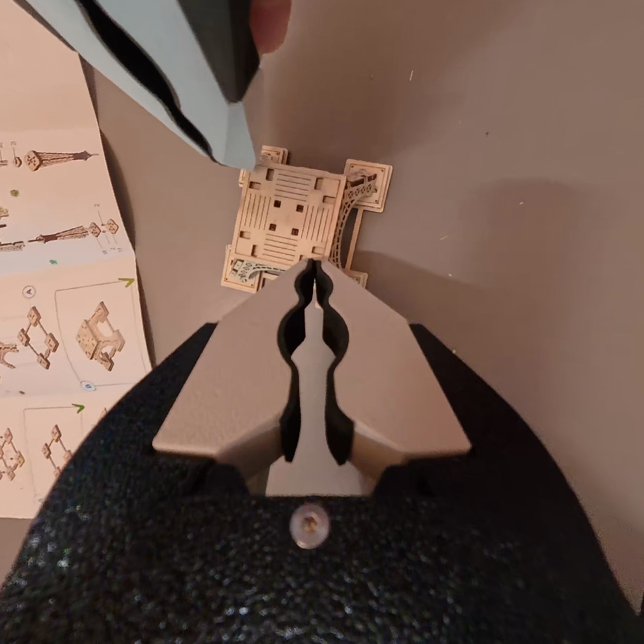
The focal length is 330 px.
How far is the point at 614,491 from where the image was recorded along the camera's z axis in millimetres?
185

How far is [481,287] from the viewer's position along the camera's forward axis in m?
0.180

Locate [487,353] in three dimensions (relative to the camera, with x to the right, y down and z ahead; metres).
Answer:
(0.089, 0.015, 0.184)

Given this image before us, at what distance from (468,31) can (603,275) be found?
14.3cm

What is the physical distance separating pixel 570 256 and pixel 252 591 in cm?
19.7

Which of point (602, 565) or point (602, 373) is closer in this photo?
point (602, 565)

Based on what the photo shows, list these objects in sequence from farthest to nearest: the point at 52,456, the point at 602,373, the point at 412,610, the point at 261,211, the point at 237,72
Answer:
the point at 52,456 > the point at 602,373 > the point at 261,211 > the point at 237,72 > the point at 412,610

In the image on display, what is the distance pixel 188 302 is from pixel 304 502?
17.6cm

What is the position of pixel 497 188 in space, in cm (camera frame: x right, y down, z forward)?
(9.2, -7.2, 17.1)

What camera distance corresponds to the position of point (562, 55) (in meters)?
0.157

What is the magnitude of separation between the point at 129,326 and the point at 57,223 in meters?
0.075

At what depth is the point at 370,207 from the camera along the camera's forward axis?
0.179 meters

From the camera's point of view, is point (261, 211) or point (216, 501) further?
point (261, 211)

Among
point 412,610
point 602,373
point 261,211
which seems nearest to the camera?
point 412,610

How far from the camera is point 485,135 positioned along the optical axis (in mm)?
168

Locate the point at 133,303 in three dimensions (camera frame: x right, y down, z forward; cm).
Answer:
(-12.1, -1.4, 20.9)

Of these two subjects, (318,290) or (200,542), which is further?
(318,290)

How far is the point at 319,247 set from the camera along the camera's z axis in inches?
6.10

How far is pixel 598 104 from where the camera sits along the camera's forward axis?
159 millimetres

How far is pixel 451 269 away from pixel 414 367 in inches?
4.51

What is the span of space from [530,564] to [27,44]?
0.307 m

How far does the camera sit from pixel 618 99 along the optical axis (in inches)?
6.19

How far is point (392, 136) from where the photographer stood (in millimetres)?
175
